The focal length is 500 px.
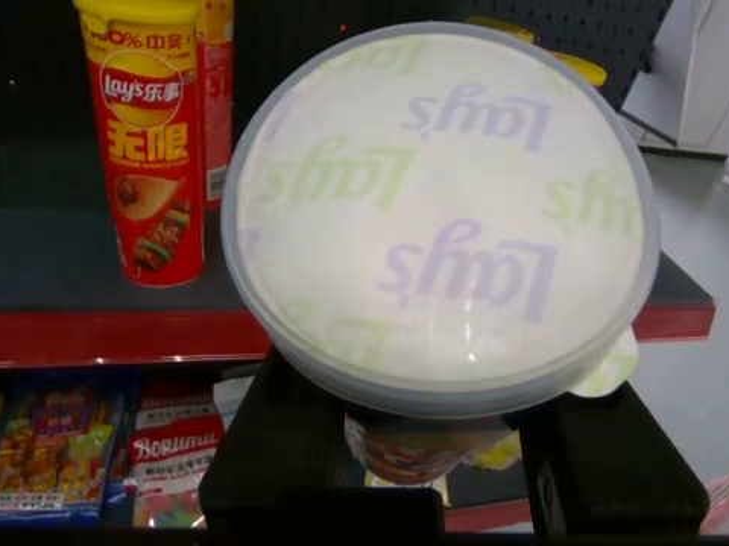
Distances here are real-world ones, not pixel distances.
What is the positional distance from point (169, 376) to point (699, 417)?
5.909 ft

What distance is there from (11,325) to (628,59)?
0.780 meters

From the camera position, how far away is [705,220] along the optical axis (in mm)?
2937

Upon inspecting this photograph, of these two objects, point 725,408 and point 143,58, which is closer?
point 143,58

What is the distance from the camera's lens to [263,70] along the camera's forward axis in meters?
0.600

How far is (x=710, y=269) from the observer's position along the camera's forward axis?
8.195 feet

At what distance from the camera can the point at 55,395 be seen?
743 millimetres

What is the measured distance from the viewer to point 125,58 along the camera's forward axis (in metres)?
0.303

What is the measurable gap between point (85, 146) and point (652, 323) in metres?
0.667

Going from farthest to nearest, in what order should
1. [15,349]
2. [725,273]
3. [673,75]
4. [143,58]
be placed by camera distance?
[725,273] > [673,75] > [15,349] > [143,58]

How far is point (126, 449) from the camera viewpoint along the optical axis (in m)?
0.714

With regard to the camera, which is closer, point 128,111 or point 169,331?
point 128,111

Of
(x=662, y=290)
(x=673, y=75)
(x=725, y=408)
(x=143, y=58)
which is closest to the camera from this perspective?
(x=143, y=58)

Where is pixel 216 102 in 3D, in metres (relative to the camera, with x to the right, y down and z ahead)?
(-0.133, -0.155, 0.457)

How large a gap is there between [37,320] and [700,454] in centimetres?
192.9

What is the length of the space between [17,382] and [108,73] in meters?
0.638

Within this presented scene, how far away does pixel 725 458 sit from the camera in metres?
1.613

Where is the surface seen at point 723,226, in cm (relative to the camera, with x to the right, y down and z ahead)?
(217.4, -28.0, 291.4)

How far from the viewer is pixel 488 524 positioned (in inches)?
30.06

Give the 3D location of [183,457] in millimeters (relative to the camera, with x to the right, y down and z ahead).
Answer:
(-249, 255, 696)

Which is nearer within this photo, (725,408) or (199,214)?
(199,214)

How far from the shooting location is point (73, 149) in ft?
1.913

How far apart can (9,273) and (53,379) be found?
43.4 centimetres
